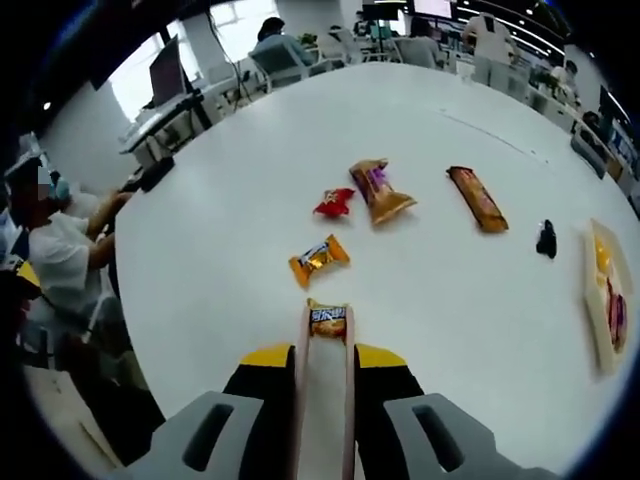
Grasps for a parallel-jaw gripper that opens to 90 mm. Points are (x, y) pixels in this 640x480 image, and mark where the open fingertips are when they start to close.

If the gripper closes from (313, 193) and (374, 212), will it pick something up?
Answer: No

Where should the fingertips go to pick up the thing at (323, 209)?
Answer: [[316, 204], [360, 208]]

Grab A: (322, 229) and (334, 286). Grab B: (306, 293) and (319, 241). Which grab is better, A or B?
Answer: A

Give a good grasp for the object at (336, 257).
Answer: [[307, 243], [330, 282]]

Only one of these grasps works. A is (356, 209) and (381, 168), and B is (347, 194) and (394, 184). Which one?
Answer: B

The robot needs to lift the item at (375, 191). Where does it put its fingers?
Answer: [[350, 195], [392, 185]]

